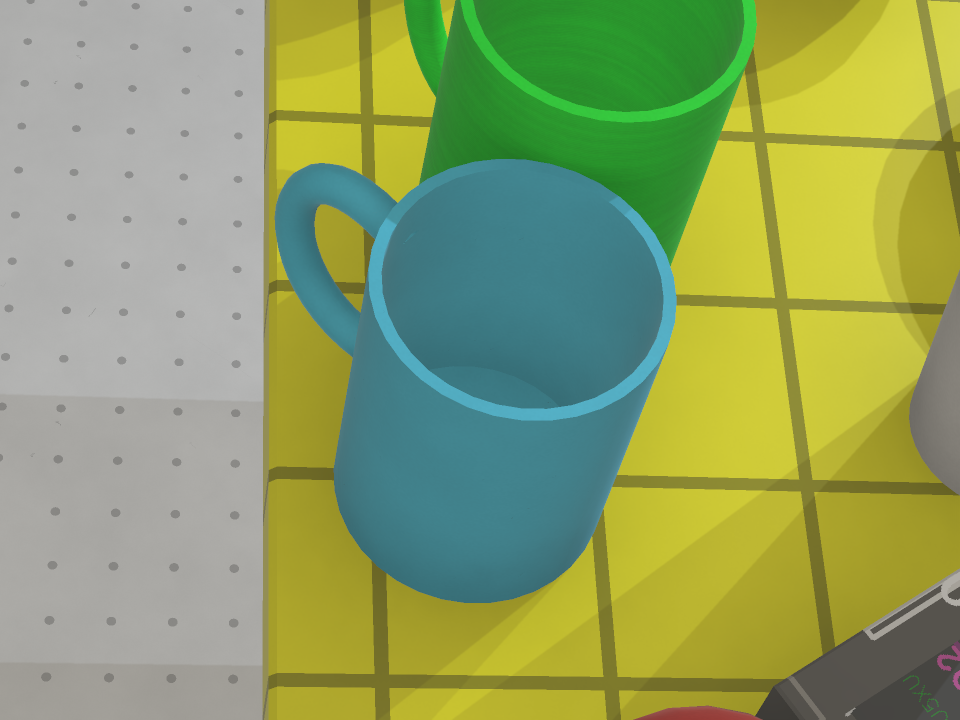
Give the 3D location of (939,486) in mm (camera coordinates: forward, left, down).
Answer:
(614, -123, 34)

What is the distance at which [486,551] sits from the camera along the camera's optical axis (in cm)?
55.2

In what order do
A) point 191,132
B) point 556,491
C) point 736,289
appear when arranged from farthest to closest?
point 191,132 > point 736,289 > point 556,491

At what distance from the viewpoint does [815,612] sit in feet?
1.933

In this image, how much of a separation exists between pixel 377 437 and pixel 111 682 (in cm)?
86.8

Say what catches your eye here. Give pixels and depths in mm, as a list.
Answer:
- mug (497, 328): 592 mm

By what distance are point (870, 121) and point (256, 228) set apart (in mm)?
908

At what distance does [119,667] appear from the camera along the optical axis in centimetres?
136.8

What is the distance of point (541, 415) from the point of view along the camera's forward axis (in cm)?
50.0

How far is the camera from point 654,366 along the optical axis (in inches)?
20.09

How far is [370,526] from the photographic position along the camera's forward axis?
56.7 centimetres

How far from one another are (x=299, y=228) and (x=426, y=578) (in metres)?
0.092

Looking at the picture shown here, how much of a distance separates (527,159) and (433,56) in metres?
0.094

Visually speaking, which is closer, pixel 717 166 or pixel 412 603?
pixel 412 603

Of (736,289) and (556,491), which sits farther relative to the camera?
(736,289)

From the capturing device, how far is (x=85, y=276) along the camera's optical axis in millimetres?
1507

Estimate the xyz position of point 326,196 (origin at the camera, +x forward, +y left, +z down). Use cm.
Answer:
(54.3, 3.6, -3.9)

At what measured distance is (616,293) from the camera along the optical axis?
0.551 meters
